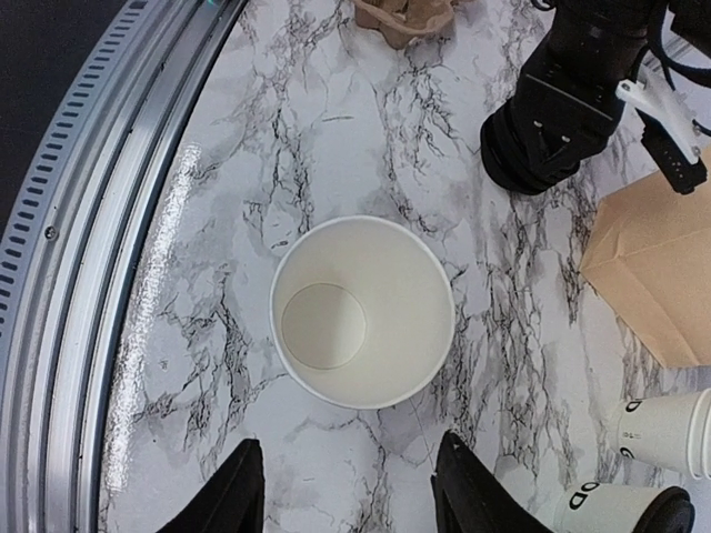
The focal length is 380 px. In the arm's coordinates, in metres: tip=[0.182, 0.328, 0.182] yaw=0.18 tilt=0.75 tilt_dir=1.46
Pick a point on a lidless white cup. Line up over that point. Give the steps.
Lidless white cup: at (363, 312)
Going straight down, the gripper lands at: (286, 399)
Gap right in the picture ≈ 0.056 m
Gap up in the picture ≈ 0.063 m
Picture right, in the arm's axes = (cos(yaw), sin(yaw)) = (cos(0.18), sin(0.18)) = (0.984, 0.179)
Picture up, in the arm's axes = (-sin(yaw), cos(yaw)) = (-0.179, 0.984)
Move = gap right · picture right + gap up · picture up = 0.056 · (0.984, 0.179) + 0.063 · (-0.179, 0.984) = (0.044, 0.072) m
New position = tip + move = (0.182, 0.328) + (0.044, 0.072) = (0.226, 0.400) m
Distance to move = √(0.044² + 0.072²) = 0.084 m
Lined up to begin with (within 0.02 m)? 0.084 ≥ 0.02, so no
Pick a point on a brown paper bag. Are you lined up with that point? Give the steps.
Brown paper bag: at (656, 268)
Going straight down, the gripper lands at: (286, 399)
Gap right in the picture ≈ 0.310 m
Gap up in the picture ≈ 0.087 m
Picture right, in the arm's axes = (cos(yaw), sin(yaw)) = (cos(0.18), sin(0.18)) = (0.984, 0.179)
Picture up, in the arm's axes = (-sin(yaw), cos(yaw)) = (-0.179, 0.984)
Move = gap right · picture right + gap up · picture up = 0.310 · (0.984, 0.179) + 0.087 · (-0.179, 0.984) = (0.289, 0.141) m
New position = tip + move = (0.182, 0.328) + (0.289, 0.141) = (0.471, 0.469) m
Distance to move = √(0.289² + 0.141²) = 0.322 m
Lined up (within 0.02 m)? 0.322 ≥ 0.02, so no
